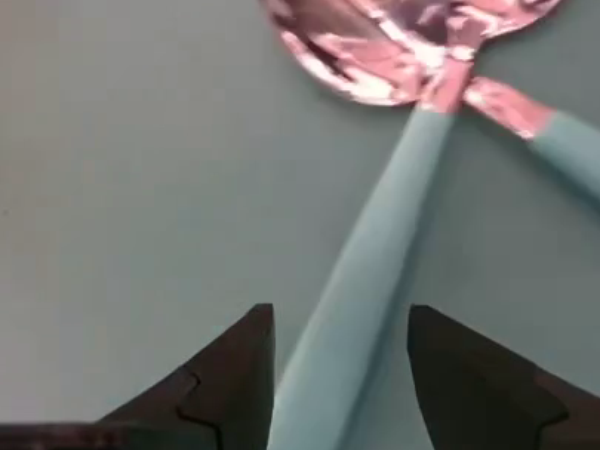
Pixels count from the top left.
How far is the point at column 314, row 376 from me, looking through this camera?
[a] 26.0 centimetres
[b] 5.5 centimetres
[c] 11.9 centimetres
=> [c] 11.9 centimetres
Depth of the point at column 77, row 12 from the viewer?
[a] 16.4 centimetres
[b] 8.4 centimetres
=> [a] 16.4 centimetres
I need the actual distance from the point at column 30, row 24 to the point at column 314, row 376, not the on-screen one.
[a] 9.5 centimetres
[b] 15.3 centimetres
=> [b] 15.3 centimetres
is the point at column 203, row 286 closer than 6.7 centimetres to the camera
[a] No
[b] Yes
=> [a] No
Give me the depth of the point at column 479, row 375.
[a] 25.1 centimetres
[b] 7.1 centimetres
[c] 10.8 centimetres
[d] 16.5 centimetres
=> [b] 7.1 centimetres
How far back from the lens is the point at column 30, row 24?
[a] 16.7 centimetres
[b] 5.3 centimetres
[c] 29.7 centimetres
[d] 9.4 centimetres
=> [a] 16.7 centimetres
